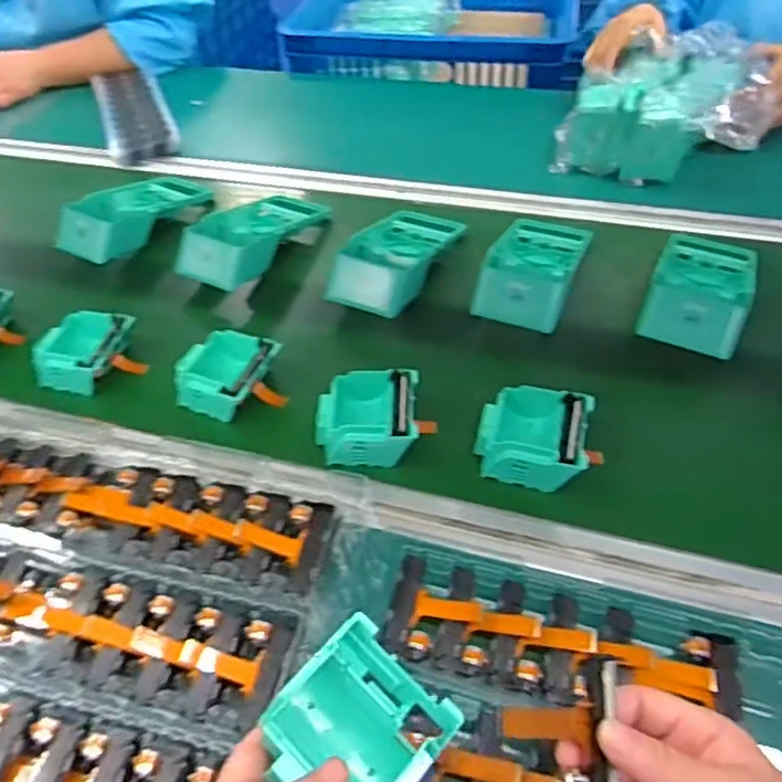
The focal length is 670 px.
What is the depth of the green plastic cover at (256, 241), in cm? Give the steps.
Edges: (177, 274), (314, 203)
Physical size ≈ 17.0 cm
Size in pixels = sqrt((314 - 177)^2 + (274 - 203)^2) = 154 px
Depth = focal length * physical size / size in pixels = 670 * 17.0 / 154 = 74.0 cm
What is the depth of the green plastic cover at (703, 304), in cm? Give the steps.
Edges: (715, 241), (683, 348)
Physical size ≈ 10.8 cm
Size in pixels = sqrt((715 - 683)^2 + (348 - 241)^2) = 112 px
Depth = focal length * physical size / size in pixels = 670 * 10.8 / 112 = 64.6 cm
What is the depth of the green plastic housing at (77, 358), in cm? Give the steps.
Edges: (31, 348), (124, 348)
Physical size ≈ 8.7 cm
Size in pixels = 124 - 31 = 93 px
Depth = focal length * physical size / size in pixels = 670 * 8.7 / 93 = 62.7 cm
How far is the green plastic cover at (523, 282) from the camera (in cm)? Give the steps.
Edges: (547, 222), (518, 327)
Physical size ≈ 11.1 cm
Size in pixels = sqrt((547 - 518)^2 + (327 - 222)^2) = 109 px
Depth = focal length * physical size / size in pixels = 670 * 11.1 / 109 = 68.2 cm
